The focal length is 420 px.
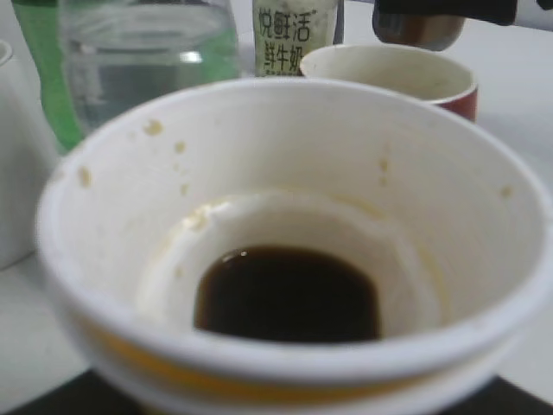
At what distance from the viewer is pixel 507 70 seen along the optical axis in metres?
0.415

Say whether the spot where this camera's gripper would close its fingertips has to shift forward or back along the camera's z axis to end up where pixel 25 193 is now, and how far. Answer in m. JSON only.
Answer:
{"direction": "forward", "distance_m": 0.077}

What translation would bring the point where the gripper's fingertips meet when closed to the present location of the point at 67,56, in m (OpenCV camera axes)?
(-0.069, -0.079, 0.017)

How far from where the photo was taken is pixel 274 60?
0.890ft

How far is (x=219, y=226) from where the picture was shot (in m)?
0.097

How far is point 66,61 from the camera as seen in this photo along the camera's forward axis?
0.139m

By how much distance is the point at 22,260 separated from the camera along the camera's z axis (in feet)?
0.645

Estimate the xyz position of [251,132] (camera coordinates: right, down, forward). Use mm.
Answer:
(-6, -13, 92)

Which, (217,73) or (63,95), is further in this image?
(63,95)

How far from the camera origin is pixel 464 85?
0.619 ft

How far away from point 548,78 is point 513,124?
0.401 feet

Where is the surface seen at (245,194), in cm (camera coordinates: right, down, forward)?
(-0.7, 0.0, 9.9)

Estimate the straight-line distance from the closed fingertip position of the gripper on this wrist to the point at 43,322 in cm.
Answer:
10.8

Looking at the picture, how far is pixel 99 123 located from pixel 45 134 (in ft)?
0.290

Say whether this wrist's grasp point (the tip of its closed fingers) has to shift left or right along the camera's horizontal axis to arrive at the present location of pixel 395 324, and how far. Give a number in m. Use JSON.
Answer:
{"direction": "right", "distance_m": 0.022}

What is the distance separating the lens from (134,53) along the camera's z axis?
12.9cm

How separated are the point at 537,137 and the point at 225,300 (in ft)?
0.971

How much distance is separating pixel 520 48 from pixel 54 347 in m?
0.518

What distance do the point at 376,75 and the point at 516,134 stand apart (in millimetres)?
155

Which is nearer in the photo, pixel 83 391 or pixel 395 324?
pixel 83 391

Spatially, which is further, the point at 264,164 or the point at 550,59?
the point at 550,59

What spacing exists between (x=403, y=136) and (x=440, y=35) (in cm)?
20.3

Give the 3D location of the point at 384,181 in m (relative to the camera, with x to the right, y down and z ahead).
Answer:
(0.024, -0.003, 0.093)

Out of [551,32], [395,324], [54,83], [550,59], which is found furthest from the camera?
[551,32]

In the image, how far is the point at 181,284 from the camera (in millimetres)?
92

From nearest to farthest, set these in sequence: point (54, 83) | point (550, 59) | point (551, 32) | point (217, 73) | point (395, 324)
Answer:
1. point (395, 324)
2. point (217, 73)
3. point (54, 83)
4. point (550, 59)
5. point (551, 32)

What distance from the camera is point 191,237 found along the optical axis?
3.65 inches
